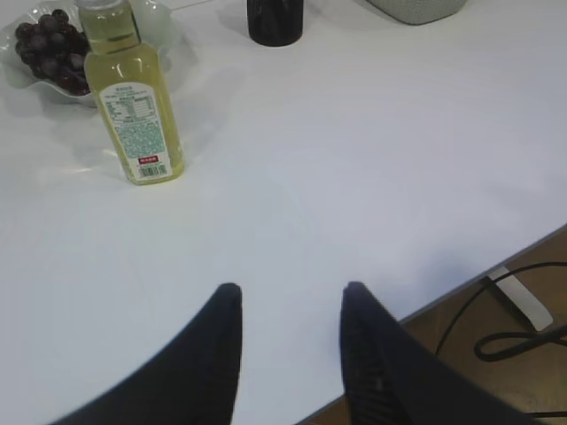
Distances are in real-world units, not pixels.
distance point (416, 266) to point (353, 50) - 344 mm
point (3, 189) depth from viewpoint - 459 mm
point (251, 42) camera distance - 629 mm
direct distance point (251, 42)–point (3, 189) - 368 mm
point (118, 18) depth estimate - 336 mm
further back: point (353, 50) or point (313, 405) - Point (353, 50)
camera range to point (258, 341) - 361 mm
